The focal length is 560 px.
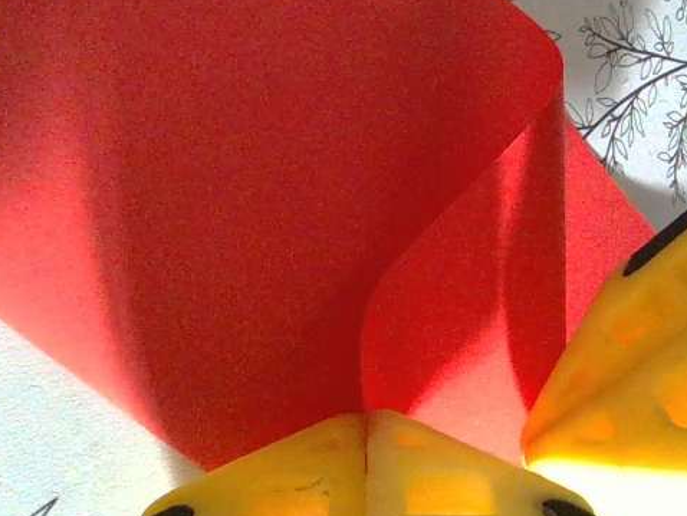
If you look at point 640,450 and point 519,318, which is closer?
point 640,450

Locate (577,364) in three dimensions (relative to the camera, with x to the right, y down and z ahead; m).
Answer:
(0.037, 0.017, 0.089)

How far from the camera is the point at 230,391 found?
0.09 meters

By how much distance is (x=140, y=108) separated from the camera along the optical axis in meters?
0.08

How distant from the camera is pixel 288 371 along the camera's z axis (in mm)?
90

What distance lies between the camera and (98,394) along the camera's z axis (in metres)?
0.08

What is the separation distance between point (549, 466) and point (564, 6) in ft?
0.31

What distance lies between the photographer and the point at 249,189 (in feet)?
0.28

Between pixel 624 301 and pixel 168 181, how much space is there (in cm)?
7.3

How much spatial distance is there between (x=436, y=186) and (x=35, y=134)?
65 millimetres

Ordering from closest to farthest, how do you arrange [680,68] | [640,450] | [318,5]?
[640,450] → [318,5] → [680,68]

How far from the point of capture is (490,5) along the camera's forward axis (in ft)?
0.35

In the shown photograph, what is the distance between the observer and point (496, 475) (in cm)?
7.0

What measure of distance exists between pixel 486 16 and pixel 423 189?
3.7cm

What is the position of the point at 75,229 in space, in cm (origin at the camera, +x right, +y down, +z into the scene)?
(-3.6, -0.4, 7.6)

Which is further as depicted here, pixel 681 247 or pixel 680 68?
pixel 680 68

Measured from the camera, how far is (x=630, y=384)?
75mm
